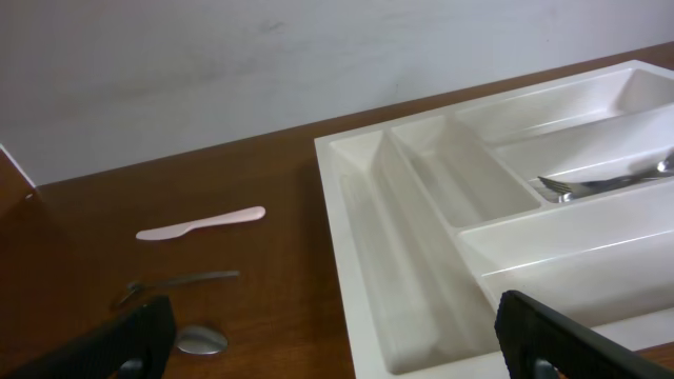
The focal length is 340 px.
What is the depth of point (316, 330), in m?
0.276
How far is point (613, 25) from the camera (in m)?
0.564
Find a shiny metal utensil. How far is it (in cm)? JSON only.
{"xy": [200, 341], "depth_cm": 28.0}
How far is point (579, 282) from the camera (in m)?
0.263
